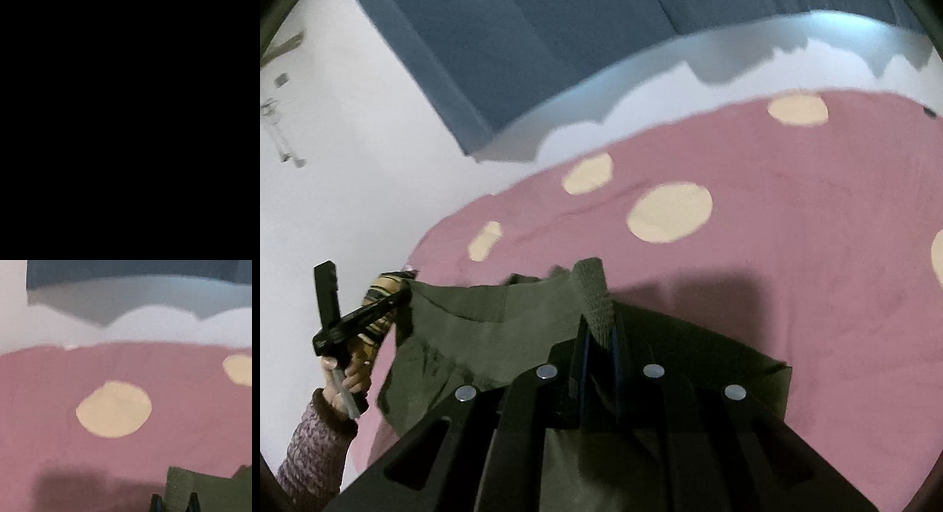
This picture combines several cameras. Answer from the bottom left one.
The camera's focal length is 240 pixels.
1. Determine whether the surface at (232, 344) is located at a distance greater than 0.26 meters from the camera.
yes
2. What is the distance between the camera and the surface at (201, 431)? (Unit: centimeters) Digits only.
29.1
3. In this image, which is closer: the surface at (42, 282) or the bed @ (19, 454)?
bed @ (19, 454)
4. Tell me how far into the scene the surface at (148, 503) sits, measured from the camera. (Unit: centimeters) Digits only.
22.1
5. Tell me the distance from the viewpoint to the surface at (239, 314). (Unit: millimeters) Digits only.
588
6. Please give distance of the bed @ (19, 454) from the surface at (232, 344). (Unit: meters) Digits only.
0.616
